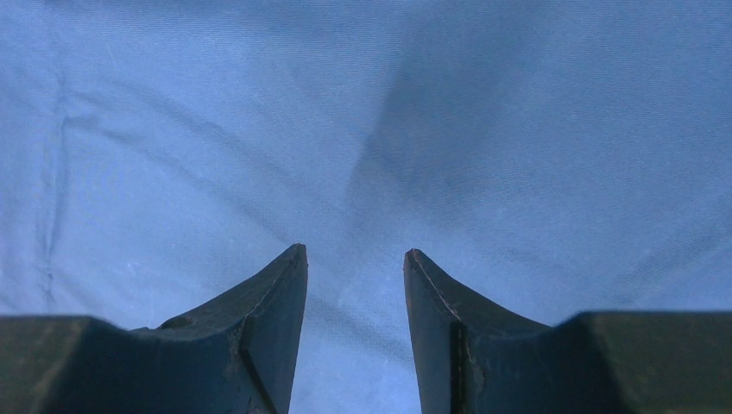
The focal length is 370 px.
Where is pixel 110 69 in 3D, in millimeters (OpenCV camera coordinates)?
(-129, -73, 189)

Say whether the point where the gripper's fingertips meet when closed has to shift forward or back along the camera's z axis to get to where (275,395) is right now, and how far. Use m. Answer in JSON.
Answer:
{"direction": "back", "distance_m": 0.055}

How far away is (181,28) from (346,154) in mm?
97

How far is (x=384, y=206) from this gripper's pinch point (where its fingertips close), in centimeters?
4.8

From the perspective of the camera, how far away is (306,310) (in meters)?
0.230

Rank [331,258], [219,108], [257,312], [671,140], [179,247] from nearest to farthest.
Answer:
[257,312], [671,140], [219,108], [331,258], [179,247]

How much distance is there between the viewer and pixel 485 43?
15.1 centimetres

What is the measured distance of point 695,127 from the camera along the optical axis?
147 millimetres

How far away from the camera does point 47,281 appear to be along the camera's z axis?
0.269m

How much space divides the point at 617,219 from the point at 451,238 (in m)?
0.075

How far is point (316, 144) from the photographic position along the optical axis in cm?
18.4

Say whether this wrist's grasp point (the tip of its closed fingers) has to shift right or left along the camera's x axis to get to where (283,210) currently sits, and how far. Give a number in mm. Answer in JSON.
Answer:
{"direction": "left", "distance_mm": 39}

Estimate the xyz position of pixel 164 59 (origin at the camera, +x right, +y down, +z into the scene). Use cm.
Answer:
(-9.6, -7.4, 18.1)

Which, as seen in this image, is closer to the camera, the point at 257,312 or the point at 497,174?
the point at 257,312

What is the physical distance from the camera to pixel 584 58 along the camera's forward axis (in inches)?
5.72

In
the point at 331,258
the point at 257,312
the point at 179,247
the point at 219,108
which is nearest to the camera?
the point at 257,312

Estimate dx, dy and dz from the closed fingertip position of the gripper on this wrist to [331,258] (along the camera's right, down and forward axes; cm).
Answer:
(-1.4, 0.8, 6.1)

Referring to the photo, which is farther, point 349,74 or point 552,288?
point 552,288

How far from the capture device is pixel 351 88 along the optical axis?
169 mm

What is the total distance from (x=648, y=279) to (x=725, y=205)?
0.044 m

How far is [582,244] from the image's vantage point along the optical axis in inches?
6.95

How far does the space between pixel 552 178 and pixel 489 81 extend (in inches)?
2.06

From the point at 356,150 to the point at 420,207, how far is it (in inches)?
1.66

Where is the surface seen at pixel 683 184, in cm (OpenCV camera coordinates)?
(13.7, -1.2, 15.7)

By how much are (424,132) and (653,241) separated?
0.382ft

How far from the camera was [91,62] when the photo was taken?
190 millimetres

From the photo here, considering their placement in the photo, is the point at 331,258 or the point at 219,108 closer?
the point at 219,108
